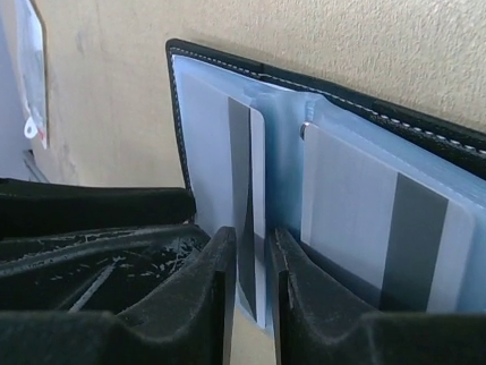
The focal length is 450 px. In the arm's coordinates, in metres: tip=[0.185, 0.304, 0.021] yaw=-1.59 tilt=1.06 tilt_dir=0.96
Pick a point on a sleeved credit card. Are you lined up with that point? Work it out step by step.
Sleeved credit card: pixel (247, 171)
Where the gripper would land if it went straight down: (253, 235)
Offset right in the image: about 0.003 m
Offset up in the image: about 0.024 m
Image right, in the arm's axes = (cos(yaw), sin(yaw)) = (cos(-1.59), sin(-1.59)) = (-0.019, -1.000)
Image up, in the arm's axes = (-sin(yaw), cos(yaw)) = (1.000, -0.019)
Move = offset right * image right + offset up * image up = 0.003 * (-0.019, -1.000) + 0.024 * (1.000, -0.019) = (0.024, -0.003) m
Goal = tip + move = (0.185, 0.304) + (0.024, -0.003) = (0.209, 0.301) m
Distance to move = sqrt(0.024^2 + (-0.003)^2) = 0.024 m
Lined up (within 0.02 m)? 0.024 >= 0.02, so no
